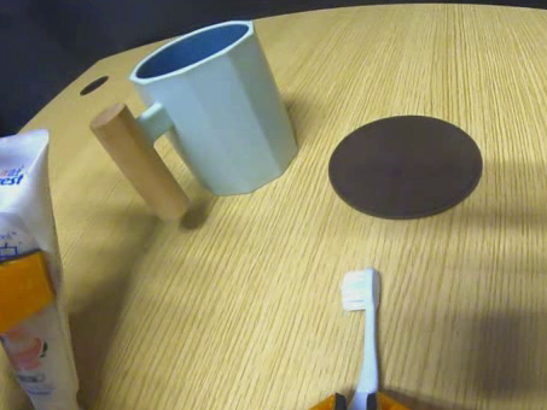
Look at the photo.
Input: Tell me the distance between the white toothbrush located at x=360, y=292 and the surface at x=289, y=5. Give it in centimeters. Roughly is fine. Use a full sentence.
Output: The vector from the white toothbrush located at x=360, y=292 to the surface at x=289, y=5 has a length of 48 cm.
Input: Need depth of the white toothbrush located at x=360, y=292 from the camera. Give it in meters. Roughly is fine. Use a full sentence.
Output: Measured from the camera, the white toothbrush located at x=360, y=292 is 0.16 m away.
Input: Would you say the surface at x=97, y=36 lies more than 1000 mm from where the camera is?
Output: no
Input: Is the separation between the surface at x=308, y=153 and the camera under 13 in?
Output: yes
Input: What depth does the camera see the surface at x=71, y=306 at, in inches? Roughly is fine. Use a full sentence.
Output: The camera sees the surface at x=71, y=306 at a depth of 9 in.
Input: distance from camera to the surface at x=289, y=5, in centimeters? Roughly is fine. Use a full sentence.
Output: The estimated depth of the surface at x=289, y=5 from the camera is 47 cm.
